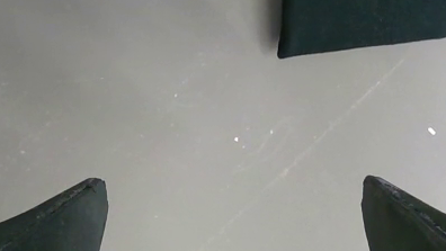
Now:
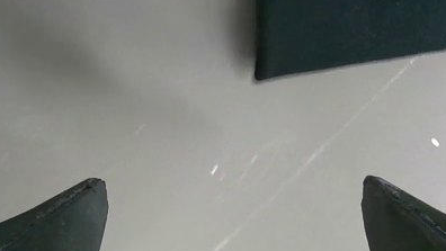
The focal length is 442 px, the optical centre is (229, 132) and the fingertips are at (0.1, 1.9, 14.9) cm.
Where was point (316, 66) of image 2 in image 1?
[331, 46]
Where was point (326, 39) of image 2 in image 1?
[340, 20]
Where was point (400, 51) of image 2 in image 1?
[402, 35]
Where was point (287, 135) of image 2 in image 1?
[302, 112]
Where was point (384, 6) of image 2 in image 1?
out of view
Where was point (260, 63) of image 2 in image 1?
[283, 40]
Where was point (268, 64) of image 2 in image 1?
[290, 41]
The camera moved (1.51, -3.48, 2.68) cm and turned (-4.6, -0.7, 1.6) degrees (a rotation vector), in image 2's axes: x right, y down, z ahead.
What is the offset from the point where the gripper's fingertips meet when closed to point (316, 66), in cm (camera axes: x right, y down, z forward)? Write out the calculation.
Match in image 1: (331, 46)
Lens distortion: small
With the camera's turn undone = (331, 46) rotated by (4.6, 0.7, -1.6) degrees = (336, 5)
Shift in y = 5 - 66 = -61 px
Pixels from centre = 5 - 132 = -127 px
Depth = (focal length * move down - pixels from centre * move ahead) / shift = (442 * (-3.48) - (-127) * 2.68) / (-61) = (-1538.16 - (-340.36)) / (-61) = -1197.8 / (-61) = 19.6 cm
Right of the camera = (x - centre x) * depth / focal length = (316 - 229) * 19.6 / 442 = 3.9 cm
Down from the camera = (y - centre y) * depth / focal length = (66 - 132) * 19.6 / 442 = -2.9 cm
Offset = (right, down, depth) - fingertips = (3.9, -2.9, 19.6) - (0.1, 1.9, 14.9) = (3.8, -4.8, 4.7) cm
Between the fingers? no
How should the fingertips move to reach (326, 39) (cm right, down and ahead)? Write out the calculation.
Match in image 1: (340, 20)
Lens distortion: small
With the camera's turn undone = (340, 20) rotated by (4.6, 0.7, -1.6) degrees = (345, -22)
Shift in y = -22 - 39 = -61 px
Pixels from centre = -22 - 132 = -154 px
Depth = (focal length * move down - pixels from centre * move ahead) / shift = (442 * (-3.48) - (-154) * 2.68) / (-61) = (-1538.16 - (-412.72)) / (-61) = -1125.44 / (-61) = 18.4 cm
Right of the camera = (x - centre x) * depth / focal length = (326 - 229) * 18.4 / 442 = 4.0 cm
Down from the camera = (y - centre y) * depth / focal length = (39 - 132) * 18.4 / 442 = -3.9 cm
Offset = (right, down, depth) - fingertips = (4.0, -3.9, 18.4) - (0.1, 1.9, 14.9) = (3.9, -5.8, 3.5) cm
Between the fingers? no
